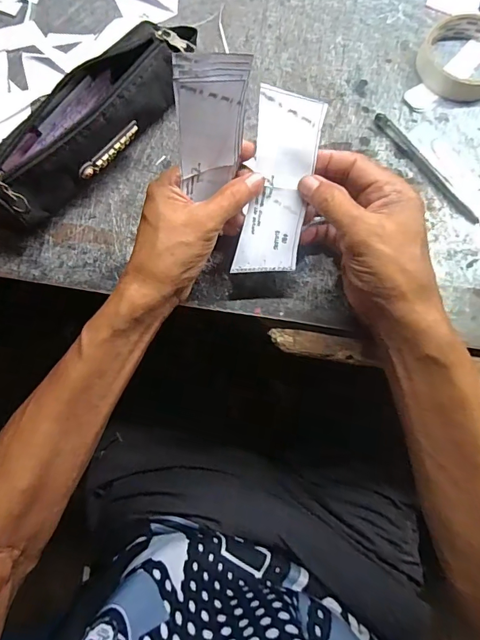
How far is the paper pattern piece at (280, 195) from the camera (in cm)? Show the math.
Edge pixels: (294, 93), (262, 272)
True size ≈ 13.9 cm
Size in pixels = sqrt((294 - 262)^2 + (272 - 93)^2) = 182 px
Focal length ≈ 420 px
Depth = focal length * true size / size in pixels = 420 * 13.9 / 182 = 32.1 cm
